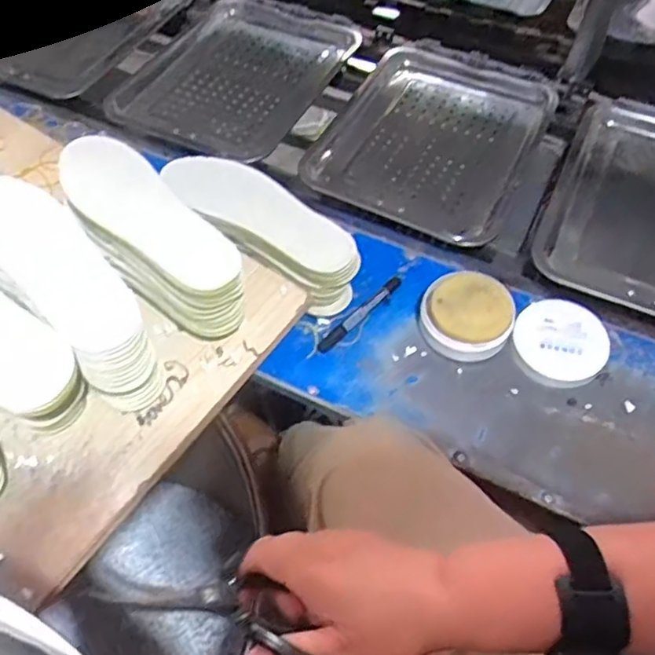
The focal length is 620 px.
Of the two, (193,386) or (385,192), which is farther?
(385,192)

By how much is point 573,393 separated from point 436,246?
0.244m

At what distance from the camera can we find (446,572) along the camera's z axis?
36.3 centimetres

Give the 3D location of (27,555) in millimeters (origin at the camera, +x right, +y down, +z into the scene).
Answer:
(-255, 194, 530)

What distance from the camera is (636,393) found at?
0.694m

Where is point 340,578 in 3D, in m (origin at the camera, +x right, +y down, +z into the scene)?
(0.007, 0.145, 0.359)

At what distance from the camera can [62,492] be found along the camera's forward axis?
56.2 centimetres

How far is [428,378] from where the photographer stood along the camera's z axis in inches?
27.53

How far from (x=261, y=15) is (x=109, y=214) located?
0.601 metres

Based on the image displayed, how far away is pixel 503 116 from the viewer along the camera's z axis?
3.055ft

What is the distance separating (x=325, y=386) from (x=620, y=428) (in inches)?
12.77

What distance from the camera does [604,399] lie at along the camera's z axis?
2.272ft

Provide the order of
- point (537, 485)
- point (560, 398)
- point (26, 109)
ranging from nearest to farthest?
point (537, 485), point (560, 398), point (26, 109)

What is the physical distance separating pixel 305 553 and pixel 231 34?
0.934 meters

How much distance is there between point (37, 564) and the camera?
52.5cm

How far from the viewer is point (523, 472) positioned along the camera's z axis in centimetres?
64.0

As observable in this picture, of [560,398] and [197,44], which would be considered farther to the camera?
[197,44]

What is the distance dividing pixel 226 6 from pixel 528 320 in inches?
30.00

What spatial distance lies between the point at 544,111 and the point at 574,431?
51.3 centimetres

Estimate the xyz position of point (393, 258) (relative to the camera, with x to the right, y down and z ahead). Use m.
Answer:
(0.085, -0.090, 0.811)

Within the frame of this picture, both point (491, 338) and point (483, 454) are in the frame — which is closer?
point (483, 454)

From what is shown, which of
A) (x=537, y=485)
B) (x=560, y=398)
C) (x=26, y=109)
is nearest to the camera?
(x=537, y=485)

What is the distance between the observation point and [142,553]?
0.970 metres
